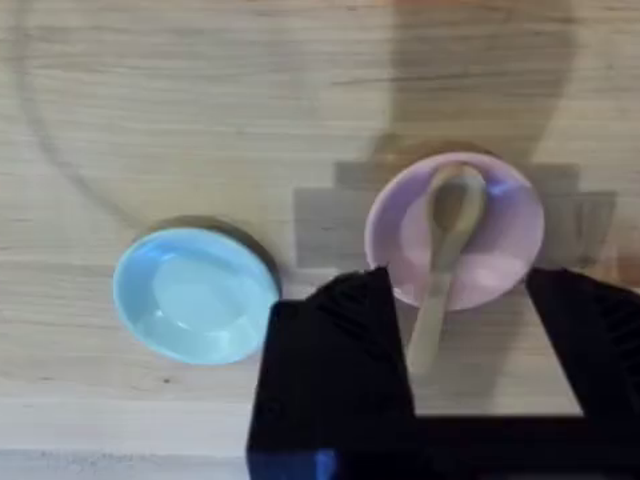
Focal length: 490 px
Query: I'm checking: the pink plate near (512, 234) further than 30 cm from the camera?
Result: no
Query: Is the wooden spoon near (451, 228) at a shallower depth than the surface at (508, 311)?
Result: yes
